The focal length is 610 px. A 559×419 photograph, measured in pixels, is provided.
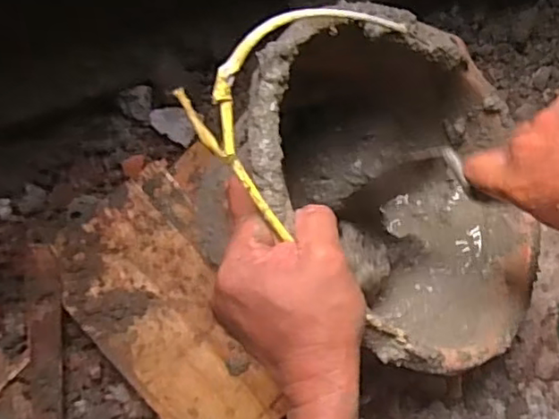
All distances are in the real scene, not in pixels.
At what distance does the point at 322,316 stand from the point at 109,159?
37.2 centimetres

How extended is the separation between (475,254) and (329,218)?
223 mm

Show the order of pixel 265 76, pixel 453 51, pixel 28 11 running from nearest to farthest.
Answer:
1. pixel 265 76
2. pixel 453 51
3. pixel 28 11

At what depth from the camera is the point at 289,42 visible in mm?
385

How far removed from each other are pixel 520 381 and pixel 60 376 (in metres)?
0.452

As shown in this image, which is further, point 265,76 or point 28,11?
point 28,11

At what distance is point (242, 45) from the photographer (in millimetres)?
348

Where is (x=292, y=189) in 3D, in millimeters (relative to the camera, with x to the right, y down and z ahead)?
(14, -19, 545)

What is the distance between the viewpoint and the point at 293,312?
32.8 cm

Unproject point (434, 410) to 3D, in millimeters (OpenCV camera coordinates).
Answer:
(165, 210, 632)

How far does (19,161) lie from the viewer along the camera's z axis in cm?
63.0

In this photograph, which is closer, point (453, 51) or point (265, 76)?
point (265, 76)

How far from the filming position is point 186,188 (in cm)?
60.7

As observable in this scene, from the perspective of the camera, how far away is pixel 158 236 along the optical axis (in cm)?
60.9

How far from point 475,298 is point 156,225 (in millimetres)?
304

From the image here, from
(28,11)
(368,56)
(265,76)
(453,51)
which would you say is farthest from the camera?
(28,11)

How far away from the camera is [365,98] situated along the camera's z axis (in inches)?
20.59

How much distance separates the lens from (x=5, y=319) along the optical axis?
0.629 metres

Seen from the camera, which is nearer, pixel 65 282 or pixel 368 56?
pixel 368 56

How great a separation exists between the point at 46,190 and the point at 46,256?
0.218 ft

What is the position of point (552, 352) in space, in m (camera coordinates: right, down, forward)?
(0.298, 0.157, 0.628)

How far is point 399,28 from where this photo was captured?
0.410m

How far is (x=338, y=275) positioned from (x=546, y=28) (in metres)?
0.447
